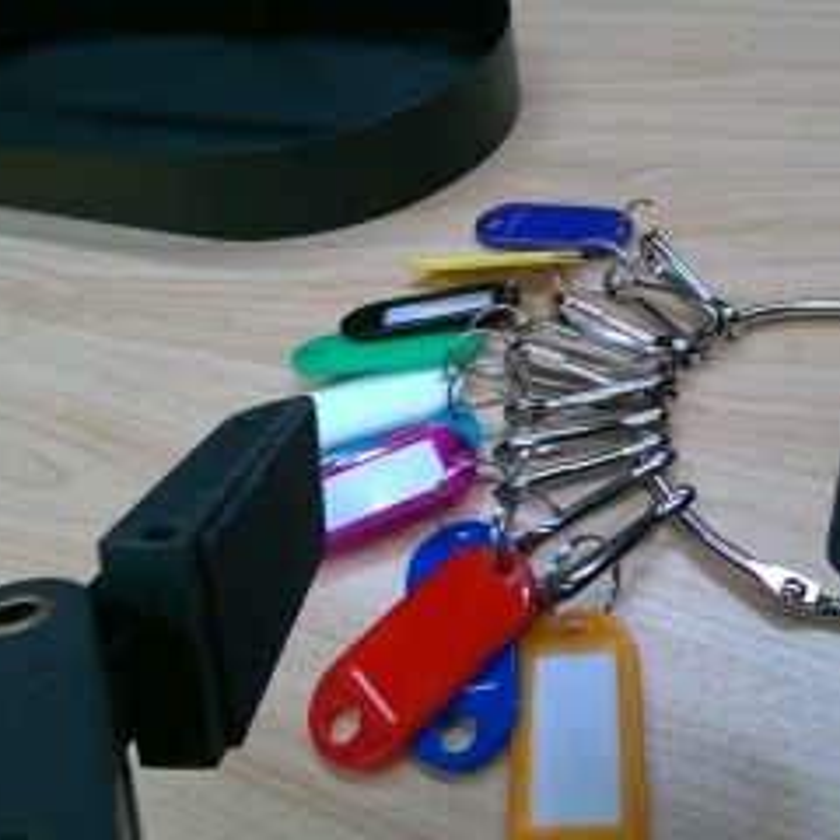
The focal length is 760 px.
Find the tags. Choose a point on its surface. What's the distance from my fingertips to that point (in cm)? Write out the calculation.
Where the fingertips would meet: pixel (576, 478), depth ~ 11.2 cm
Tags: pixel (425, 649), depth ~ 13.2 cm
Ahead = object depth - fingertip depth = 13.2 - 11.2 = 2.0 cm
Right of the fingertips ~ -2.5 cm
Down from the fingertips ~ 3.1 cm
Distance = sqrt(ahead**2 + right**2 + down**2) = sqrt(2.0**2 + (-2.5)**2 + 3.1**2) = 4.5 cm
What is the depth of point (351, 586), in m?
0.152
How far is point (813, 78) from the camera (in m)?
0.267
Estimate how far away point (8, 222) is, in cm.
26.6
